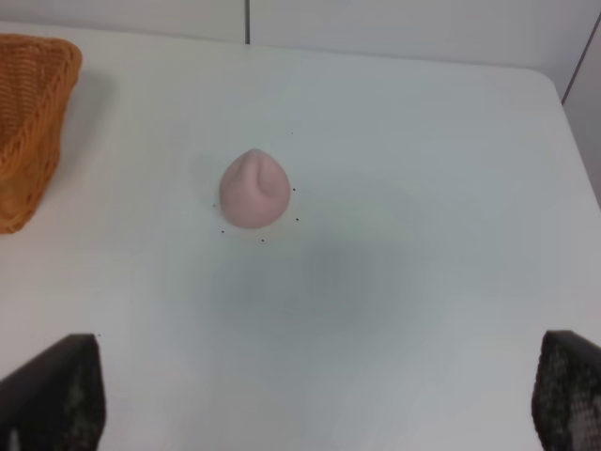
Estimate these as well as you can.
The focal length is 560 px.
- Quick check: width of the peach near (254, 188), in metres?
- It measures about 0.067 m.
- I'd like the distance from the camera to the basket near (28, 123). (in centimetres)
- The camera is 45.0 cm from the basket near (28, 123).
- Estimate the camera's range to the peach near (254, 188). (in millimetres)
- The depth is 474 mm.
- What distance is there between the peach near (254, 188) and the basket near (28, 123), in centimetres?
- That's roughly 18.4 cm.
